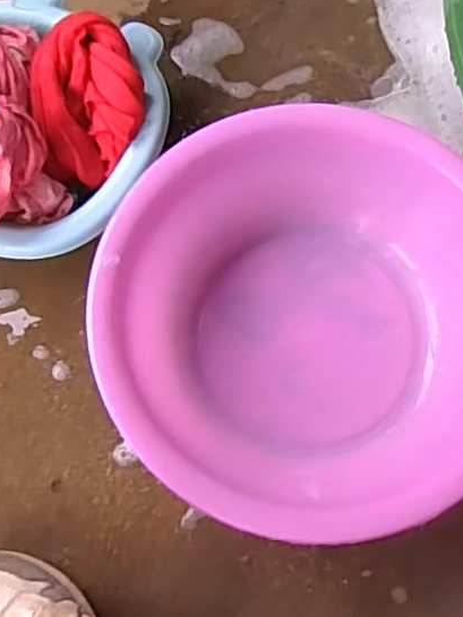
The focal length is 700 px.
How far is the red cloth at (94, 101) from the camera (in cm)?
69.5
